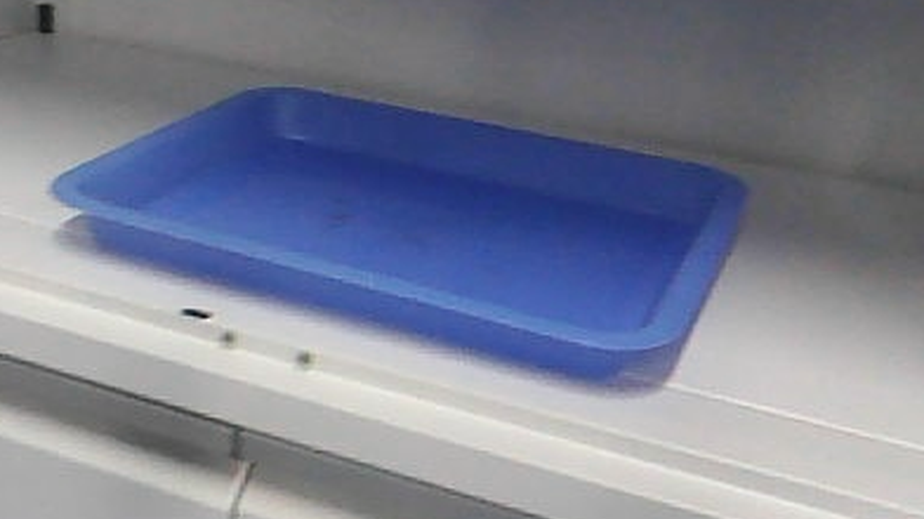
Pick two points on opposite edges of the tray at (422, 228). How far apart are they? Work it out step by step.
True size ≈ 32.2 cm
Endpoints: (85, 164), (710, 284)
Apparent size = sqrt((710 - 85)^2 + (284 - 164)^2) = 636 px
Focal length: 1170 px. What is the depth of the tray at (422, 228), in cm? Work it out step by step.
Distance from the camera = focal length * true size / apparent size = 1170 * 32.2 / 636 = 59.2 cm
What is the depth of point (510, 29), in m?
0.831
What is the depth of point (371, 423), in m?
0.483
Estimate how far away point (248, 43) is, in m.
0.923
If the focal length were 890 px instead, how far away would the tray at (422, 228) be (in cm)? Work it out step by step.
Distance from the camera = focal length * true size / apparent size = 890 * 32.2 / 636 = 45.1 cm
